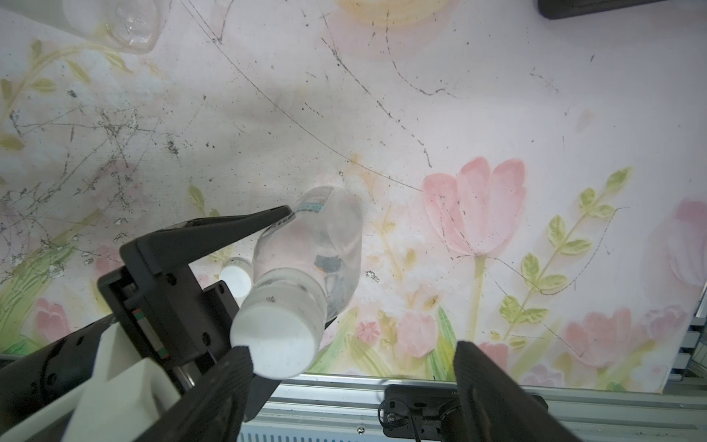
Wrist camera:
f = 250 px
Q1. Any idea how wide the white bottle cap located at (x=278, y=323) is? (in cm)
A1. 3.8 cm

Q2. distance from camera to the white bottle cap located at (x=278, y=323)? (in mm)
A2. 107 mm

